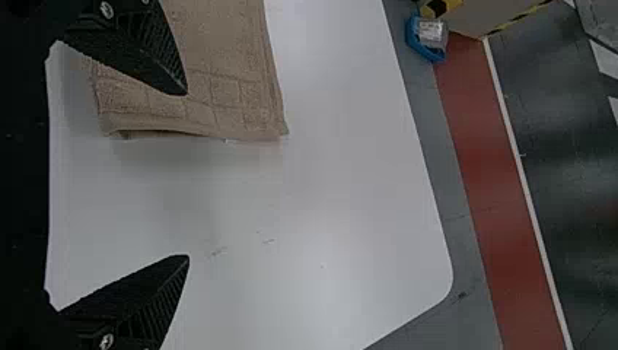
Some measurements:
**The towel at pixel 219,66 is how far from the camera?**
0.30 meters.

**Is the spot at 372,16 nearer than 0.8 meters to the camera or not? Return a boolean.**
True

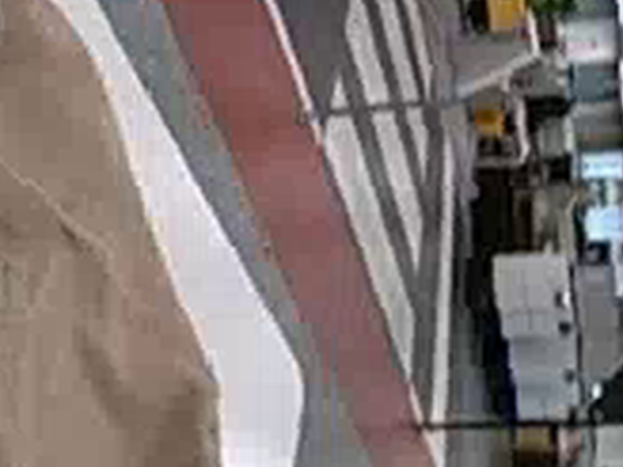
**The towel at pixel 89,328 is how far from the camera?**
0.53 meters.

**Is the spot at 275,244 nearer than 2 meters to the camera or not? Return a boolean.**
False

